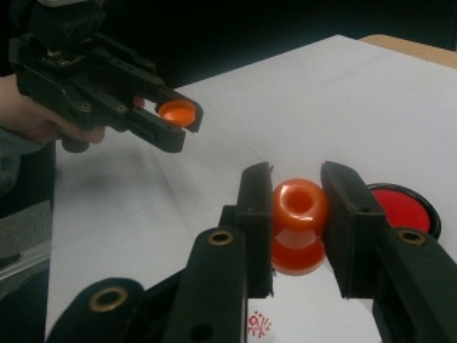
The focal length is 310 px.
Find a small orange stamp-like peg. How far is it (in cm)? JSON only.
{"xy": [177, 110], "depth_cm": 23.6}
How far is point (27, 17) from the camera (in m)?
0.204
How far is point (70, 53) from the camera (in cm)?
22.4
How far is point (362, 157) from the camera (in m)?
0.293
